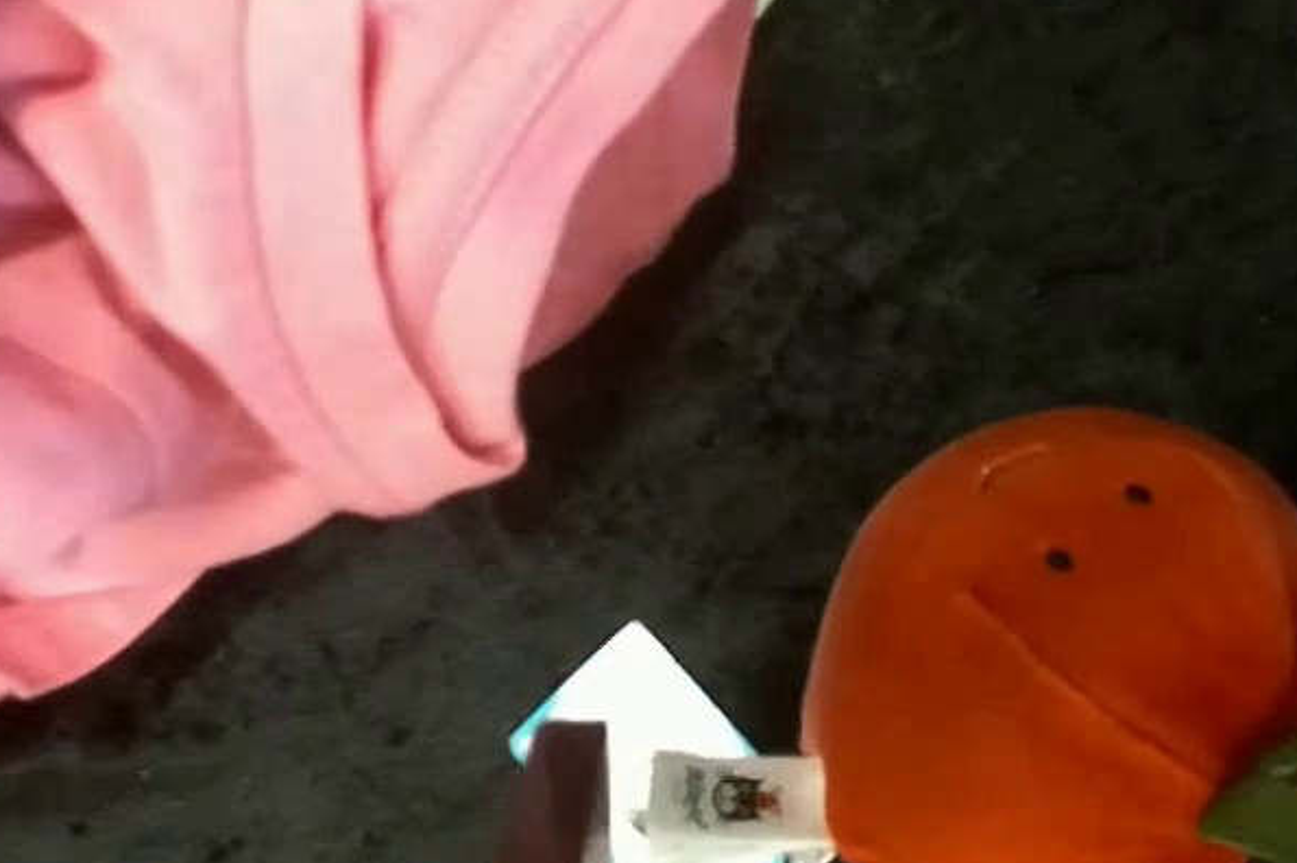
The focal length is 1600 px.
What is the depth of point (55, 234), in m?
0.180
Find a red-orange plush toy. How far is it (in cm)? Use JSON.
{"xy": [1080, 648], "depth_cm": 20.3}
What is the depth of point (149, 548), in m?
0.231
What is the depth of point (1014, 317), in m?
0.266
